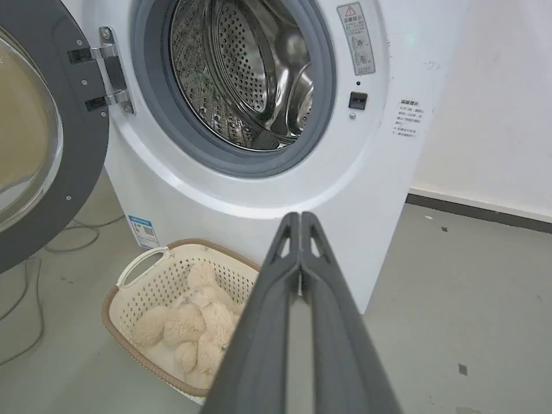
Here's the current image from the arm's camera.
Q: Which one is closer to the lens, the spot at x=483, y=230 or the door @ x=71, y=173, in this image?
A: The door @ x=71, y=173 is closest.
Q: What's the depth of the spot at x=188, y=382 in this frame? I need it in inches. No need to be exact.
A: I'd estimate 19 inches.
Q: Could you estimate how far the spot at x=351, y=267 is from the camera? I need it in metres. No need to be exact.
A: Somewhere near 0.54 metres.
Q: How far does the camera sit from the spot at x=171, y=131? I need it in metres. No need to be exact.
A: Approximately 0.53 metres.
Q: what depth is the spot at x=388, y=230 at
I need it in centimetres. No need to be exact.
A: It's about 46 centimetres away.
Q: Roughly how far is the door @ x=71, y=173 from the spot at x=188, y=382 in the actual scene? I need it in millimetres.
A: I get 403 millimetres.
